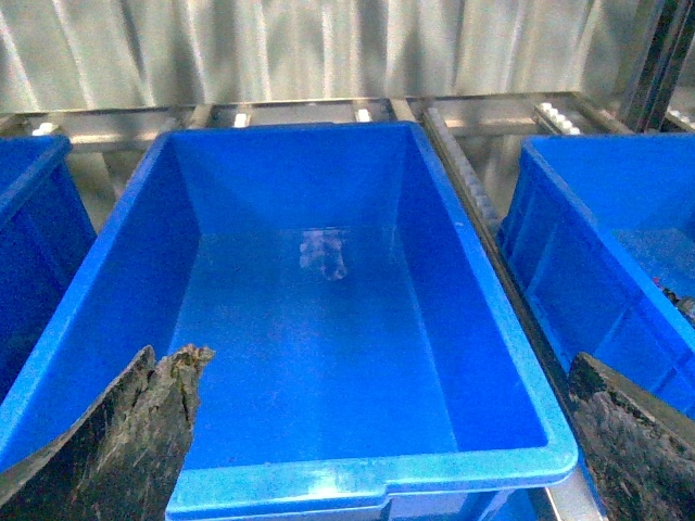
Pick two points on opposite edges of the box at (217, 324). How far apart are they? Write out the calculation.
True span ≈ 36.4 cm
Opposite edges: (44, 331), (514, 314)
Span in the image = √((514 − 44)² + (331 − 314)²) = 470 px
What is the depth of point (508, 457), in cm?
24.6
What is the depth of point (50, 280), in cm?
54.7
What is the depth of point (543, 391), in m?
0.29
